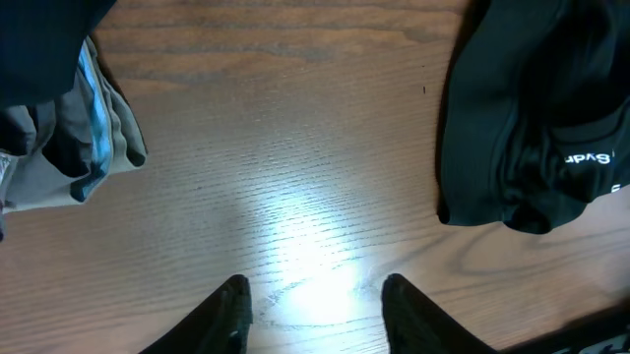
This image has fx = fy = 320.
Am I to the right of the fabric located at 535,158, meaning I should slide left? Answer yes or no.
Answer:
no
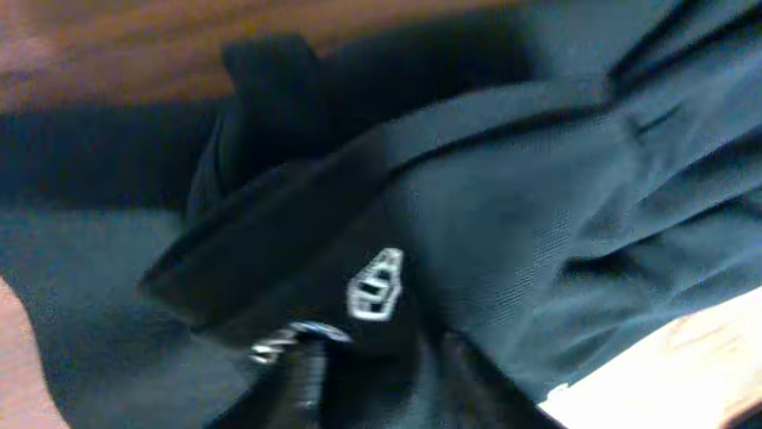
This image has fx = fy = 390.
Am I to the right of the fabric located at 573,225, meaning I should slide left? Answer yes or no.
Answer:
no
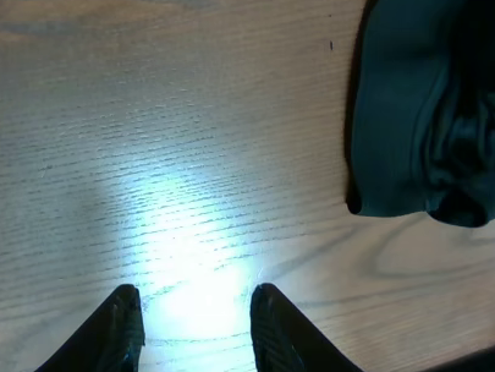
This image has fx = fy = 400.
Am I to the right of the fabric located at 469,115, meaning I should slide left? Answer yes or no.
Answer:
no
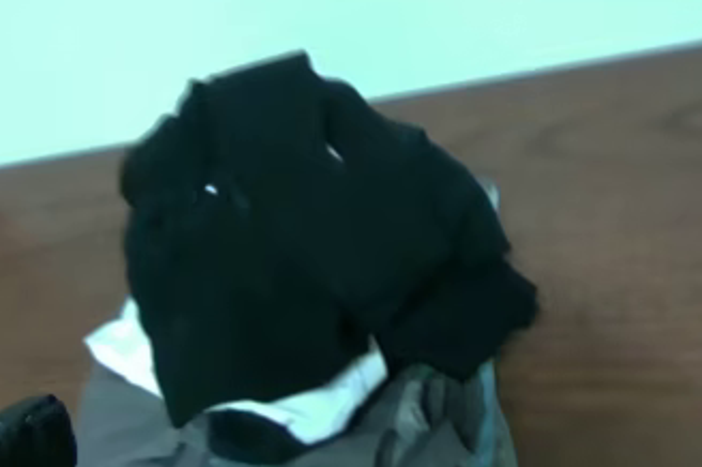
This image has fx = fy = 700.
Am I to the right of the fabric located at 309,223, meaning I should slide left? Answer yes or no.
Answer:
yes
